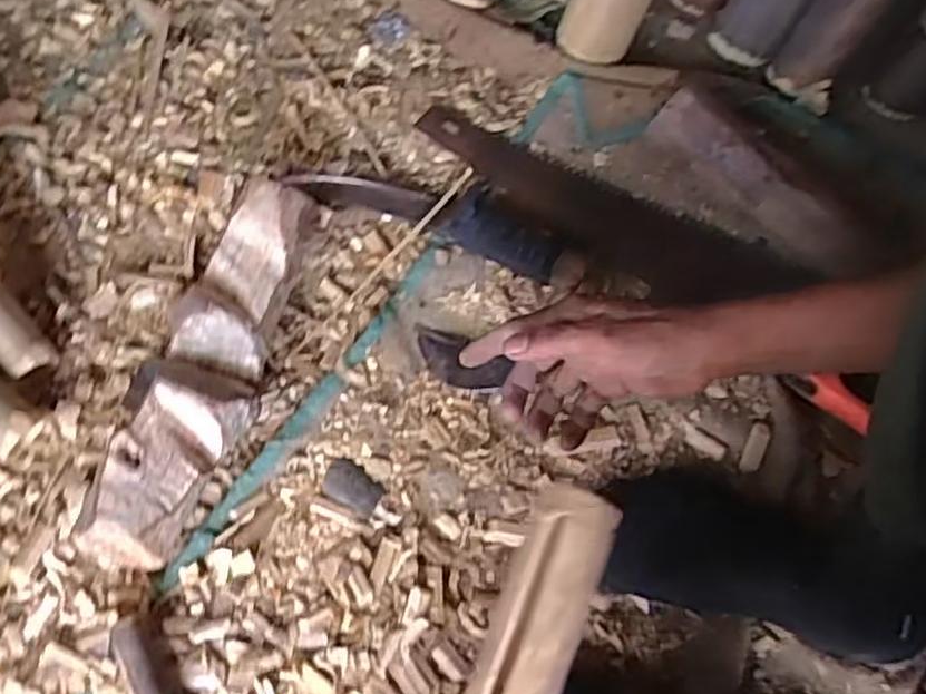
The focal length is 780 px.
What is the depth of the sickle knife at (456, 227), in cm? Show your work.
Edge pixels: (294, 175), (582, 278)
Actual size across the view ≈ 28.2 cm
Size in the image = sqrt((582 - 294)^2 + (278 - 175)^2) = 306 px
Distance = focal length * actual size / size in the image = 780 * 28.2 / 306 = 71.9 cm
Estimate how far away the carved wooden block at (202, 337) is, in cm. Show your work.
Edge pixels: (306, 195), (98, 565)
Actual size across the view ≈ 35.1 cm
Size in the image = sqrt((306 - 98)^2 + (565 - 195)^2) = 424 px
Distance = focal length * actual size / size in the image = 780 * 35.1 / 424 = 64.6 cm
